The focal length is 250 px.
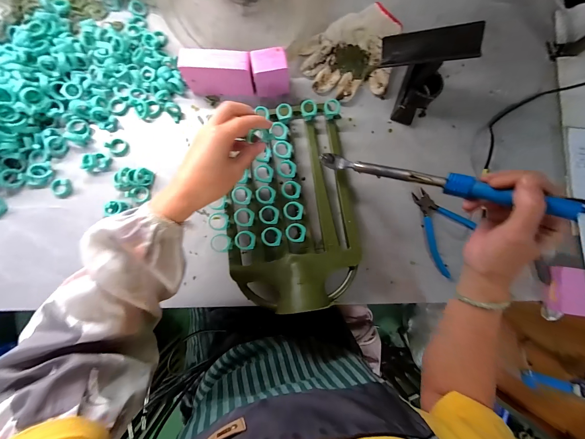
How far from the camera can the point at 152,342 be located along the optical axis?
324mm

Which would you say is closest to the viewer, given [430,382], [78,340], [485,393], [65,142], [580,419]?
[78,340]

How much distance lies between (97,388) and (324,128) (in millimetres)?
452

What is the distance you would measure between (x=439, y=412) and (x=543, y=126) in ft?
1.756

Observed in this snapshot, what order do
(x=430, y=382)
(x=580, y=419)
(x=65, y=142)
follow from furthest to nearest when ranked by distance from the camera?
1. (x=580, y=419)
2. (x=65, y=142)
3. (x=430, y=382)

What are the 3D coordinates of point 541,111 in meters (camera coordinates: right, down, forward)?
(0.473, -0.206, 0.479)

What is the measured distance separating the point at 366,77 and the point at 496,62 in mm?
282

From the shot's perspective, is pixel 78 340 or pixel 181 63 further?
pixel 181 63

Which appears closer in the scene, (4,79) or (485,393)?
(485,393)

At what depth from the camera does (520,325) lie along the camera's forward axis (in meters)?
0.654

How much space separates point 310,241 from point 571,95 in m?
0.574

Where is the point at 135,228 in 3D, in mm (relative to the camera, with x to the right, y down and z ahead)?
(-155, 9, 248)

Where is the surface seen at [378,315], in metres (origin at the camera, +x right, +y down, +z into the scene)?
(0.397, 0.443, 1.166)

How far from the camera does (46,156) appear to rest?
0.418m

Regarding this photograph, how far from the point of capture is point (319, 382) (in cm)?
32.9

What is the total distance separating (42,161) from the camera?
0.420 m

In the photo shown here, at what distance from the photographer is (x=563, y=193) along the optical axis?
1.501ft

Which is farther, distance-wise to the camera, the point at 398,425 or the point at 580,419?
the point at 580,419

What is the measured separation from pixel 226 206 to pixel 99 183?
22.9cm

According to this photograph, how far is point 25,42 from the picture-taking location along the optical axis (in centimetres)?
40.9

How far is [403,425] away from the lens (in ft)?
0.791

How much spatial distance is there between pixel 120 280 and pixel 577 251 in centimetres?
68.3

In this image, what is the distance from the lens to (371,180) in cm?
43.3
